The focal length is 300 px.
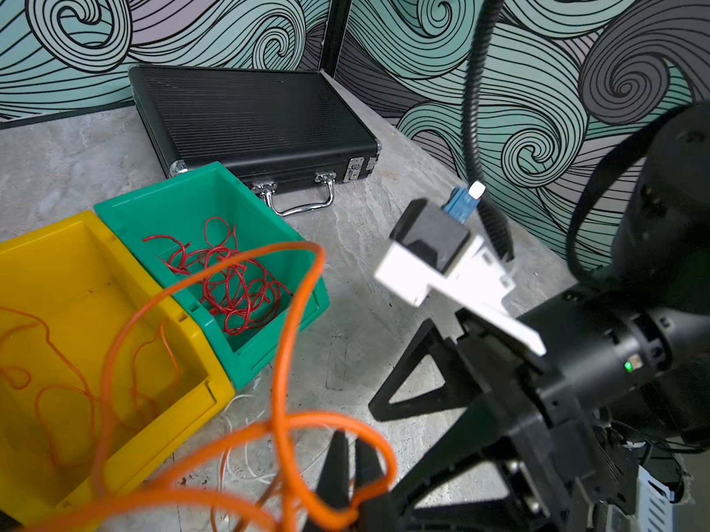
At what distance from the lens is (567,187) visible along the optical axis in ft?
1.894

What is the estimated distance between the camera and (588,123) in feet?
1.712

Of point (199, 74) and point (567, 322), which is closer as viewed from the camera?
point (567, 322)

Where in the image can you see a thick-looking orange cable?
[292, 322]

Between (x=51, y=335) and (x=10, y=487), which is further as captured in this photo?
(x=51, y=335)

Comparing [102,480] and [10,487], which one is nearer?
[10,487]

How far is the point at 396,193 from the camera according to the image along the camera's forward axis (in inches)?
20.49

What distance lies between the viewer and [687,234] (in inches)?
4.42

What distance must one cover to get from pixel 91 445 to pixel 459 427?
0.263 meters

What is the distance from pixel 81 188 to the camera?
1.107 feet

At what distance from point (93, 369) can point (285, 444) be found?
0.873 ft

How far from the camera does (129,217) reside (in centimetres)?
26.1

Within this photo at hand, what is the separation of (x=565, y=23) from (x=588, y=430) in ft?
1.958

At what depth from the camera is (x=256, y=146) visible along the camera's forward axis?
0.369 m

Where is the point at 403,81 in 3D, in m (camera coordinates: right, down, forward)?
(0.105, -0.379, 0.670)

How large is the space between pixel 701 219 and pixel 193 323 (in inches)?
10.48

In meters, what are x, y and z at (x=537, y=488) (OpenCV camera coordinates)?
(0.071, 0.081, 0.117)

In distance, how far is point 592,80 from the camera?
1.626 feet
